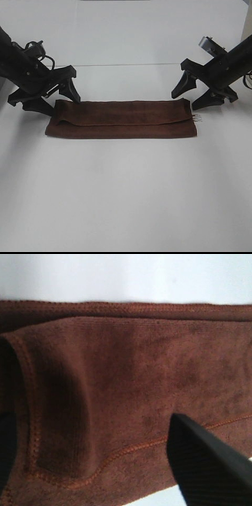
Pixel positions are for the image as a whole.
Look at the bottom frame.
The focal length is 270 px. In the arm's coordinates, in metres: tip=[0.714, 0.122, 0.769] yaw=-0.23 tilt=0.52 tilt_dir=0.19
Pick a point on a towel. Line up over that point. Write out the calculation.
Towel: at (139, 379)
Where the gripper would land: (58, 405)
Offset right in the picture ≈ 0.057 m
Offset up in the picture ≈ 0.010 m
Picture right, in the arm's axes = (cos(yaw), sin(yaw)) = (cos(-0.23), sin(-0.23)) = (0.974, -0.228)
Picture up, in the arm's axes = (-sin(yaw), cos(yaw)) = (0.228, 0.974)
Move = offset right × picture right + offset up × picture up = 0.057 × (0.974, -0.228) + 0.010 × (0.228, 0.974) = (0.058, -0.003) m
New position = tip + move = (0.714, 0.122) + (0.058, -0.003) = (0.772, 0.119) m
Distance to move = √(0.058² + (-0.003)²) = 0.058 m
Lined up before moving (within 0.02 m)? 0.058 ≥ 0.02, so no
